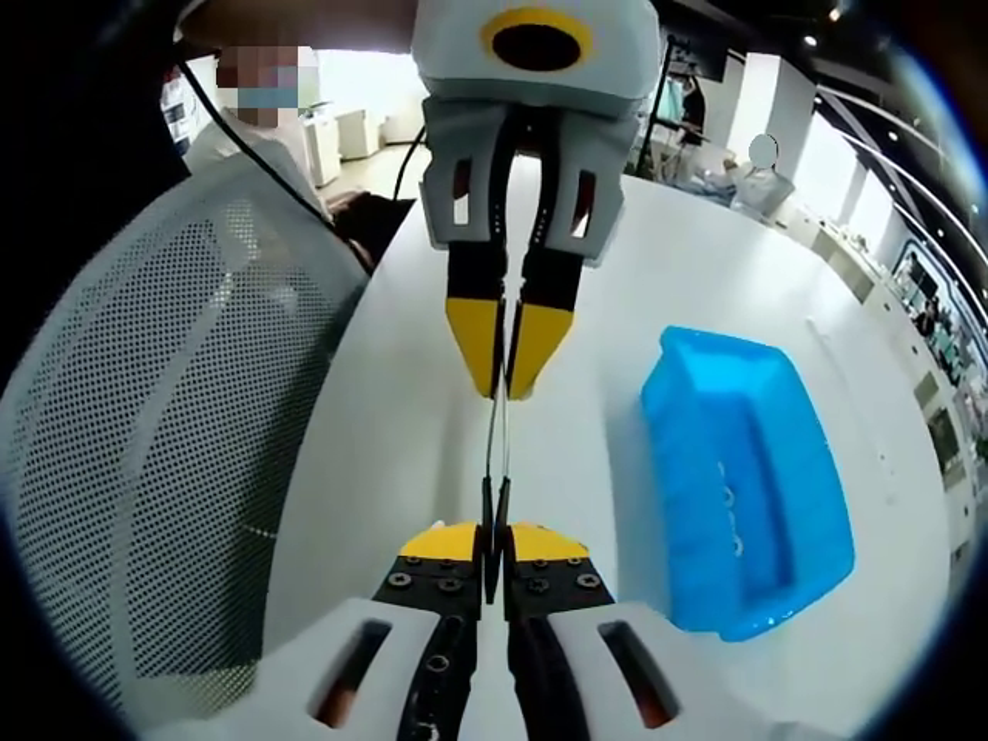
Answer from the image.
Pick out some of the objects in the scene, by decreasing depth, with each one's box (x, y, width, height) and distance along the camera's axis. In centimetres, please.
1. white cabinet: [337, 110, 43, 51]; 263.0 cm
2. white cabinet: [304, 114, 37, 73]; 204.1 cm

